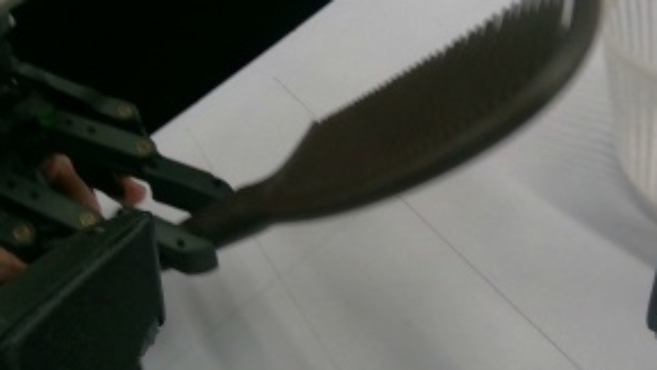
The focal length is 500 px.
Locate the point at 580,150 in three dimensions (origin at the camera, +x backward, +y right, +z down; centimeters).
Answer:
(-27.7, 14.6, -2.0)

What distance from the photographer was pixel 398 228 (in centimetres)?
30.2

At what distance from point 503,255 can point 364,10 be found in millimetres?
303

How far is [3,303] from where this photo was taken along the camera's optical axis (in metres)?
0.062

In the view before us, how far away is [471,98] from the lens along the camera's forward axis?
0.328 ft

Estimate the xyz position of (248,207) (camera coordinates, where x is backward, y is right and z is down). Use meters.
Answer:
(-0.166, -0.026, 0.008)

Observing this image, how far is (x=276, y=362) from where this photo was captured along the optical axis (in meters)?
0.284

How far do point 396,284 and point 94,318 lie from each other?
0.224 m

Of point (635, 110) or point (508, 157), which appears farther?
point (508, 157)

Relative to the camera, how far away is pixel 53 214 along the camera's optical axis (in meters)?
0.185

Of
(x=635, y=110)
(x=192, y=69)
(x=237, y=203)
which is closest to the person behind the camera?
(x=237, y=203)

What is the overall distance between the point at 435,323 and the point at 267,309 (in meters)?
0.109

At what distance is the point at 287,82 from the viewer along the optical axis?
1.494ft

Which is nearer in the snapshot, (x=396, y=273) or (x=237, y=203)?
(x=237, y=203)

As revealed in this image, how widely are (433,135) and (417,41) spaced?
1.080ft

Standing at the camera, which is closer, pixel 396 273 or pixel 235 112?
pixel 396 273

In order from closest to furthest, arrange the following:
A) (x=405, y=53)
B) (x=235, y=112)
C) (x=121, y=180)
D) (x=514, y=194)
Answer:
(x=121, y=180) < (x=514, y=194) < (x=405, y=53) < (x=235, y=112)

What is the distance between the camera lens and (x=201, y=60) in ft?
3.365

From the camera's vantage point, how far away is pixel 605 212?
0.248 metres

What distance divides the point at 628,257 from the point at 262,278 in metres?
0.214

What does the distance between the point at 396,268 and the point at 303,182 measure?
16.0 cm

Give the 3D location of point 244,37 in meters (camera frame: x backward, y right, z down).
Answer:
(-1.046, -0.172, -0.305)

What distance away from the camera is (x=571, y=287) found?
23.3 centimetres
